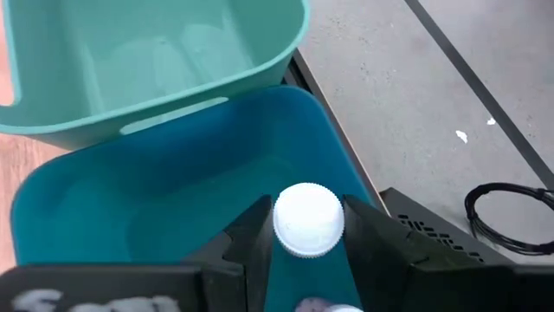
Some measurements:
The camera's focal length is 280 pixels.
1. Would you say the blue bin at column 173, row 186 is behind the teal bin at column 156, row 69, depth-wise, from the camera's view? Return a boolean.
False
2. Hey, which is nearer the camera, the spot at column 35, row 159 or the bottle at column 308, row 219?
The bottle at column 308, row 219.
3. Q: distance between the bottle at column 308, row 219 and the spot at column 533, row 237?
About 131.4 centimetres.
